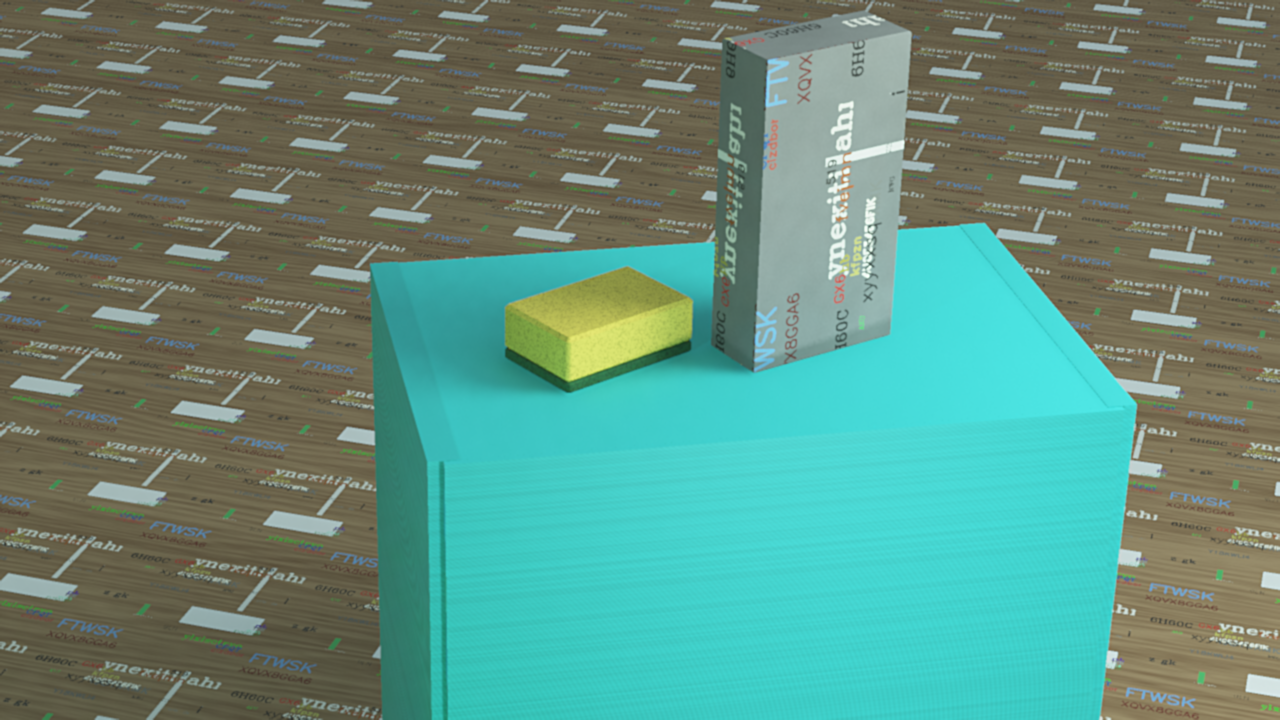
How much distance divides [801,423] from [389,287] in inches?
10.78

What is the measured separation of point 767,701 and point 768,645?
3.5cm

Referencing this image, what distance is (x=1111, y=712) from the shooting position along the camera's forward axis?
193.9cm

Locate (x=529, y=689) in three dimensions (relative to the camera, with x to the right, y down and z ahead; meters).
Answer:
(-0.057, 0.171, 1.344)

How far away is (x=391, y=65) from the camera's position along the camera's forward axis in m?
3.193

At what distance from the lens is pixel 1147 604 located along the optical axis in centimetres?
208.0

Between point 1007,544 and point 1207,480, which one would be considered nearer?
point 1007,544

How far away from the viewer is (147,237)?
2.701 metres

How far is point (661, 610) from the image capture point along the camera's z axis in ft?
4.397

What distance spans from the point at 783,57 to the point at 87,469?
1120mm

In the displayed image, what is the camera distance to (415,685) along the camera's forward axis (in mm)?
1414

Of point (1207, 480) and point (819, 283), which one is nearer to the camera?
point (819, 283)

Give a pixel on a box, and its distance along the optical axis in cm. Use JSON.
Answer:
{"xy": [808, 188], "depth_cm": 134.6}

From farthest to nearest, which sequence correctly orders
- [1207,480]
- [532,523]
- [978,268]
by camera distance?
[1207,480], [978,268], [532,523]

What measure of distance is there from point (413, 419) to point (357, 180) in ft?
5.111

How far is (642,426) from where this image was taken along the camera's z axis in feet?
4.323

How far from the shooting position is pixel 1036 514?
1.363 metres

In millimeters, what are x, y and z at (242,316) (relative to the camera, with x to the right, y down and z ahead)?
(-389, -43, 2532)
